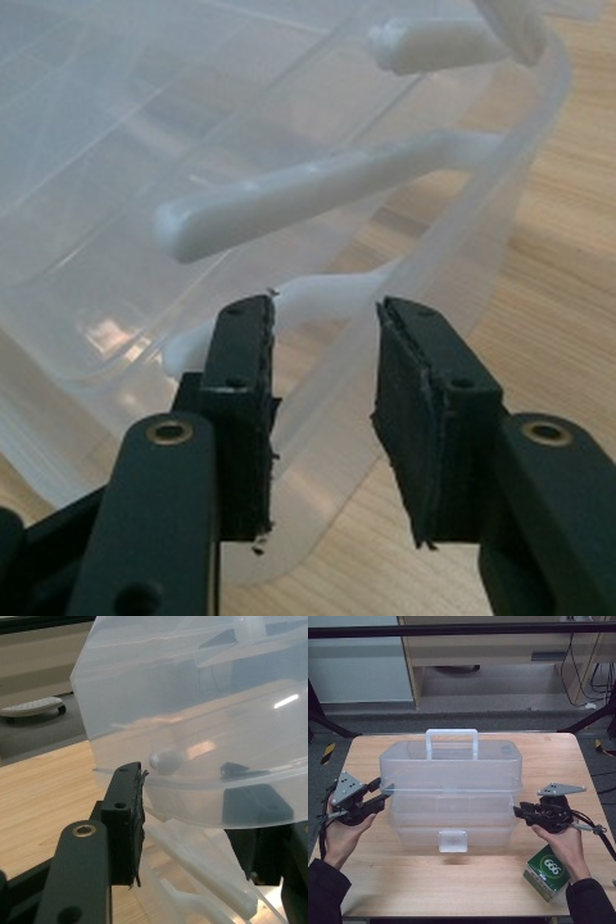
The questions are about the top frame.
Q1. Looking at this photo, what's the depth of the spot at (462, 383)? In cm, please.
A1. Looks like 7.7 centimetres.

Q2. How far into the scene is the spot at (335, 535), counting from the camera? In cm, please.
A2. Somewhere near 19.1 centimetres.

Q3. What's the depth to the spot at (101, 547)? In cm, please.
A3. The spot at (101, 547) sits about 5.2 centimetres away.

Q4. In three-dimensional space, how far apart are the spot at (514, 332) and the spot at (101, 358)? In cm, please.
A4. ~17.7 centimetres

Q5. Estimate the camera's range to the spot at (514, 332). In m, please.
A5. Close to 0.230 metres.

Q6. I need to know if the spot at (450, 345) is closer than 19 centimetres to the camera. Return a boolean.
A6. true

